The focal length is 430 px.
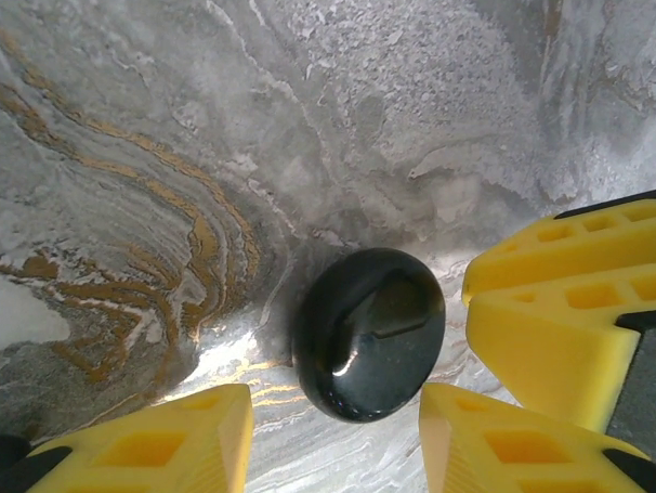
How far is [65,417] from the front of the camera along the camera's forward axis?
86 millimetres

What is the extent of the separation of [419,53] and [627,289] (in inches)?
3.28

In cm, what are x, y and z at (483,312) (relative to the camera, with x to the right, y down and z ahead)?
(3.9, 1.7, 10.8)

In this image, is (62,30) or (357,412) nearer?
(62,30)

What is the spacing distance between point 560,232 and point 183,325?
11.0cm

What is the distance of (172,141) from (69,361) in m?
0.049

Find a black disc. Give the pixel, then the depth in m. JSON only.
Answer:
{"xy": [369, 333], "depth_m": 0.106}

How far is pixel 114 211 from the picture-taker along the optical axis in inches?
3.29

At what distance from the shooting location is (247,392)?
0.285ft

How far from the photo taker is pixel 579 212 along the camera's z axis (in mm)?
132

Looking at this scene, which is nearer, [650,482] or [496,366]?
[650,482]

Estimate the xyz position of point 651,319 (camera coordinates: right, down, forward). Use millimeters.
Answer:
(61, 14, 80)

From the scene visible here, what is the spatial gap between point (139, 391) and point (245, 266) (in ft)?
0.120

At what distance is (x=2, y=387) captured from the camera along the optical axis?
7.8cm

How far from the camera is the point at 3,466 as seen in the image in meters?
0.076

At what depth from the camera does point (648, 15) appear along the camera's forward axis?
214mm

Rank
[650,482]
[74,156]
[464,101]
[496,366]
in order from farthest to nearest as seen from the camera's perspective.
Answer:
[464,101]
[496,366]
[74,156]
[650,482]

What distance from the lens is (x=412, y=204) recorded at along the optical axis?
13.6cm
